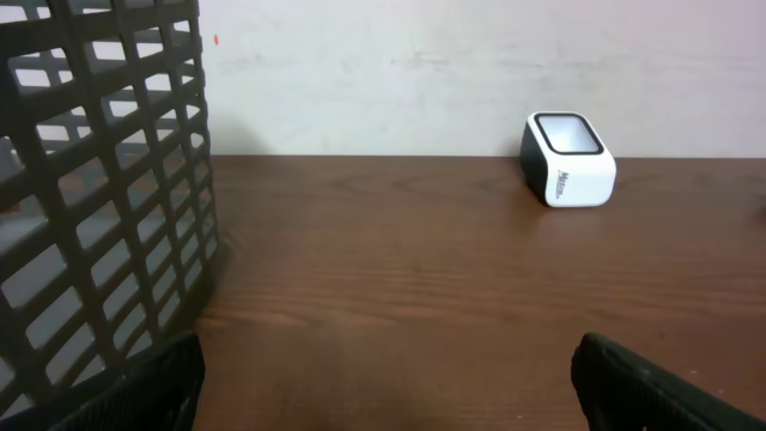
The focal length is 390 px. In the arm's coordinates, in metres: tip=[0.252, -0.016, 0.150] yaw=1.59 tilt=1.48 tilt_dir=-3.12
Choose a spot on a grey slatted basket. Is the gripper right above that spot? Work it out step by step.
Grey slatted basket: pixel (108, 205)
Spot straight below the gripper: below the image
Offset right in the image ≈ -0.142 m
Offset up in the image ≈ 0.107 m
Image right, in the arm's axes = (cos(yaw), sin(yaw)) = (cos(1.59), sin(1.59)) = (-0.019, 1.000)
Image up, in the arm's axes = (-sin(yaw), cos(yaw)) = (-1.000, -0.019)
Move = offset right × image right + offset up × image up = -0.142 × (-0.019, 1.000) + 0.107 × (-1.000, -0.019) = (-0.104, -0.144) m
New position = tip + move = (0.252, -0.016) + (-0.104, -0.144) = (0.148, -0.160) m
Length of the move = √((-0.104)² + (-0.144)²) = 0.178 m
Lined up (within 0.02 m)? 0.178 ≥ 0.02, so no
